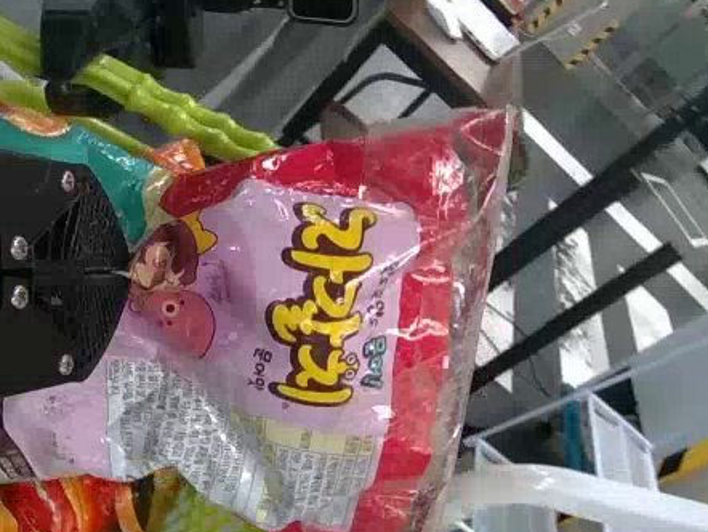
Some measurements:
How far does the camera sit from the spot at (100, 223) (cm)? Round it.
16
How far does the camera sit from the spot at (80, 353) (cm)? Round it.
15
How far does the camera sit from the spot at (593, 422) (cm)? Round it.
178
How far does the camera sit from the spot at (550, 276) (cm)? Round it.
345
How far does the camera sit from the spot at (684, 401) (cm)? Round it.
202
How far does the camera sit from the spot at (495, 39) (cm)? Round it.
143
